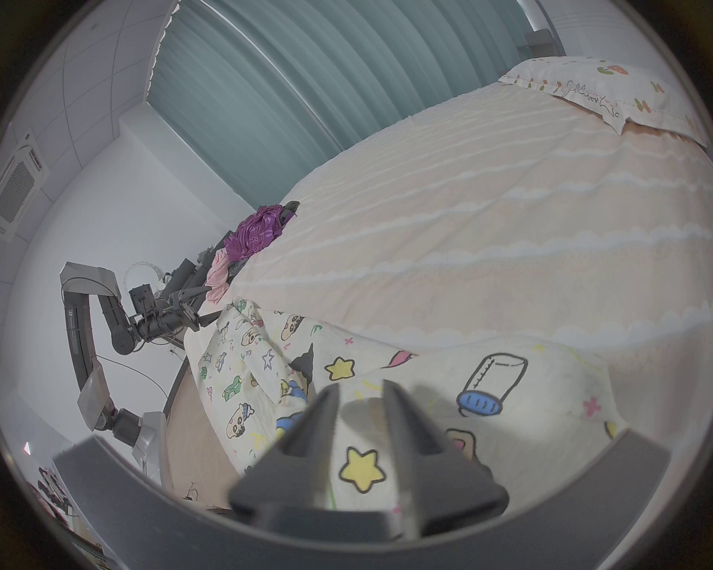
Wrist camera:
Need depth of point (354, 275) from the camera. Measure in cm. 23.6 centimeters
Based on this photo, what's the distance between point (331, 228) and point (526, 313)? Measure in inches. 13.2 inches
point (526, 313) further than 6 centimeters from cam yes
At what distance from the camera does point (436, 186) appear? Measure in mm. 244 millimeters
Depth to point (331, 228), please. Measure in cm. 36.6 centimeters
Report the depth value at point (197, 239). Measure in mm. 2009 millimeters
